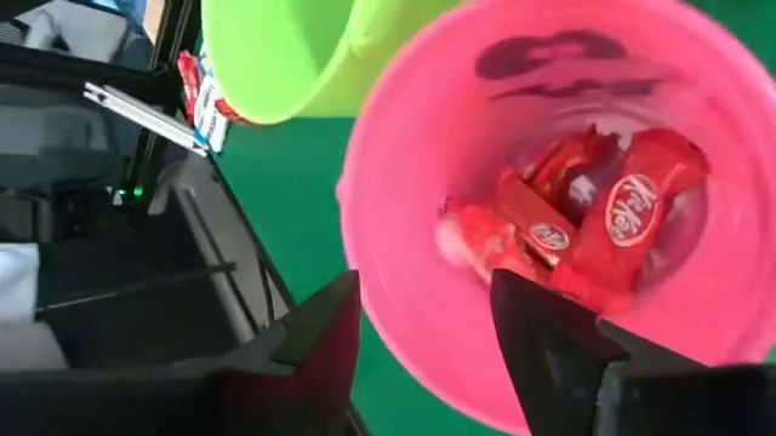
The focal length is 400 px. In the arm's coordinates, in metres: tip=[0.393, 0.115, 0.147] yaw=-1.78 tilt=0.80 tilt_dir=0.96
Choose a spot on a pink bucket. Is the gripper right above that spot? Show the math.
Pink bucket: pixel (529, 68)
Spot straight below the gripper: (582, 243)
Error right in the picture: about -0.011 m
Error up in the picture: about 0.079 m
Picture right, in the arm's axes = (cos(yaw), sin(yaw)) = (cos(-1.78), sin(-1.78)) = (-0.208, -0.978)
Picture up, in the arm's axes = (-sin(yaw), cos(yaw)) = (0.978, -0.208)
Move = error right * picture right + error up * picture up = -0.011 * (-0.208, -0.978) + 0.079 * (0.978, -0.208) = (0.080, -0.006) m
Target = tip + move = (0.393, 0.115) + (0.080, -0.006) = (0.473, 0.109) m
Length of the move = sqrt(0.080^2 + (-0.006)^2) = 0.080 m
Lined up (within 0.02 m)? 0.080 >= 0.02, so no
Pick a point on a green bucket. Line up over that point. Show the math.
Green bucket: pixel (300, 52)
Spot straight below the gripper: (582, 243)
Error right in the picture: about -0.190 m
Error up in the picture: about 0.127 m
Picture right, in the arm's axes = (cos(yaw), sin(yaw)) = (cos(-1.78), sin(-1.78)) = (-0.208, -0.978)
Picture up, in the arm's axes = (-sin(yaw), cos(yaw)) = (0.978, -0.208)
Move = error right * picture right + error up * picture up = -0.190 * (-0.208, -0.978) + 0.127 * (0.978, -0.208) = (0.164, 0.159) m
Target = tip + move = (0.393, 0.115) + (0.164, 0.159) = (0.557, 0.274) m
Length of the move = sqrt(0.164^2 + 0.159^2) = 0.228 m
Lined up to begin with (within 0.02 m)? 0.228 >= 0.02, so no
